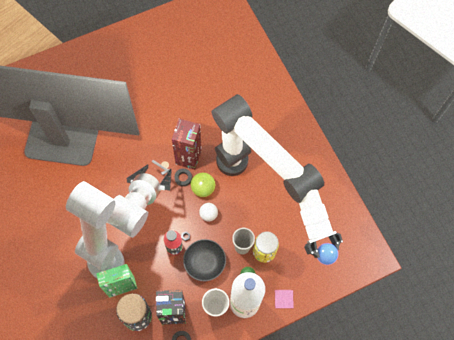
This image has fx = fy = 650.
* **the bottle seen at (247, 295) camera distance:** 1.7 m
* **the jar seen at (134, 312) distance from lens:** 1.8 m
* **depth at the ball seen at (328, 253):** 1.8 m
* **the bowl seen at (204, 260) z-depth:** 2.0 m
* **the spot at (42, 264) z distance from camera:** 2.0 m
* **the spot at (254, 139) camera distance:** 1.8 m
